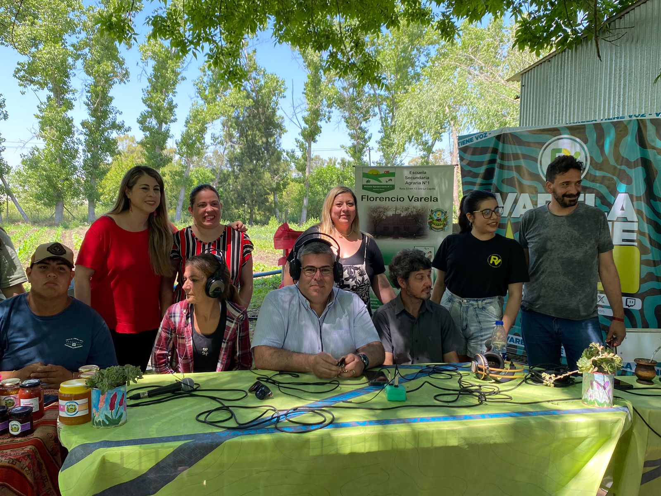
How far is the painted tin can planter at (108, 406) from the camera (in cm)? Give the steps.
Edges: (108, 389), (108, 428)
True size: about 14.6 cm
Size in pixels = 428 - 389 = 39 px
Focal length: about 460 px
Depth = focal length * true size / size in pixels = 460 * 14.6 / 39 = 172.2 cm
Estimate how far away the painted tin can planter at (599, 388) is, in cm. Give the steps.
Edges: (597, 372), (597, 407)
True size: about 16.1 cm
Size in pixels = 407 - 372 = 35 px
Depth = focal length * true size / size in pixels = 460 * 16.1 / 35 = 211.6 cm
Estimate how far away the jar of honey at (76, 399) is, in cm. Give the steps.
Edges: (74, 378), (74, 425)
True size: about 17.9 cm
Size in pixels = 425 - 378 = 47 px
Depth = focal length * true size / size in pixels = 460 * 17.9 / 47 = 175.2 cm
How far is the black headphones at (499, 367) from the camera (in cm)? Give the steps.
Edges: (471, 364), (523, 373)
True size: about 29.1 cm
Size in pixels = sqrt((523 - 471)^2 + (373 - 364)^2) = 53 px
Depth = focal length * true size / size in pixels = 460 * 29.1 / 53 = 252.6 cm
